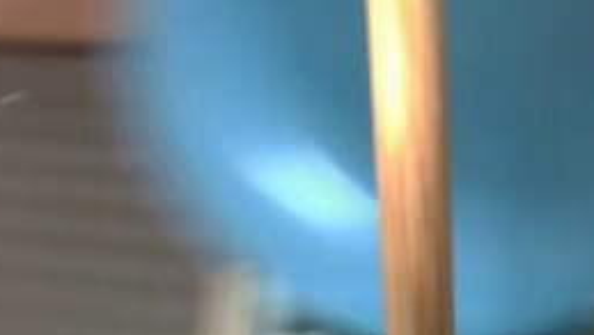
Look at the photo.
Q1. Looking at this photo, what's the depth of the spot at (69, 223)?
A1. 39.6 cm.

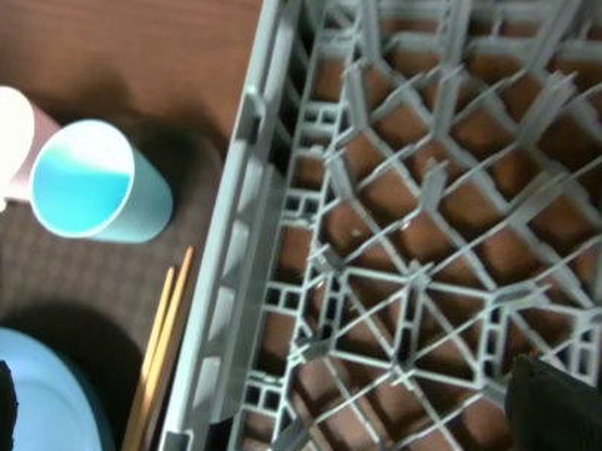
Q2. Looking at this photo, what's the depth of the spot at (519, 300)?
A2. 29.9 cm.

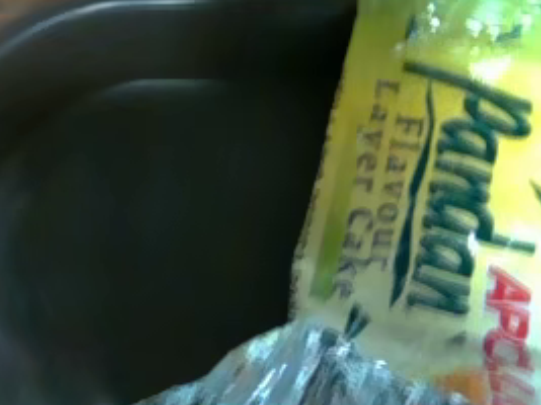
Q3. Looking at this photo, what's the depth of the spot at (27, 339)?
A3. 12.3 cm.

